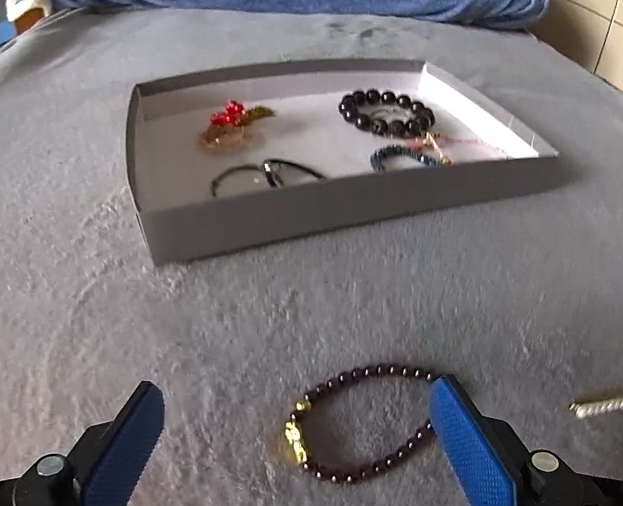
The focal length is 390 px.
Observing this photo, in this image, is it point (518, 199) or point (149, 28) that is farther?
point (149, 28)

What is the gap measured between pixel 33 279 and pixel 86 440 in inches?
5.70

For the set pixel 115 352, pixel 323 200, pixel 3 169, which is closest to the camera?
pixel 115 352

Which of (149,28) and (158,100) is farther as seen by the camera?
(149,28)

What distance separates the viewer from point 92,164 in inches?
9.93

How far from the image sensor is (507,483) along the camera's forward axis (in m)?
0.06

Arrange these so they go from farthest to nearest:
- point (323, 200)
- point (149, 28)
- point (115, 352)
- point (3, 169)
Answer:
point (149, 28), point (3, 169), point (323, 200), point (115, 352)

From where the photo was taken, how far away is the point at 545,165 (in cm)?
24.6

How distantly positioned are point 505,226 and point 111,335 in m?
0.24

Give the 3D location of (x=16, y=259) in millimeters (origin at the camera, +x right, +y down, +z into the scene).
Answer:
(-174, 0, 181)

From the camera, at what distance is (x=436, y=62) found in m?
0.50

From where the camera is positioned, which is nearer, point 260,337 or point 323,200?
point 260,337

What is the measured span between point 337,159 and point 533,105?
35.4 cm

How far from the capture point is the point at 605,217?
0.27m

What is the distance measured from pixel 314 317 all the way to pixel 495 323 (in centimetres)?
9.3

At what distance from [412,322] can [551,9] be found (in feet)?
6.12

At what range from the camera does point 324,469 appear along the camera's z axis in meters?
0.12

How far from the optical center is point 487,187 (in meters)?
0.24

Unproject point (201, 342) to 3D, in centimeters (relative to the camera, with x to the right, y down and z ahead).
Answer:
(-4.8, 3.9, 16.1)

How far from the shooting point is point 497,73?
0.52m

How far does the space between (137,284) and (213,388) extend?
0.07m

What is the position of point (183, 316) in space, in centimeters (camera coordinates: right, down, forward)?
(-5.9, 2.9, 17.0)

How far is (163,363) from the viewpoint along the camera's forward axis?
0.15 meters
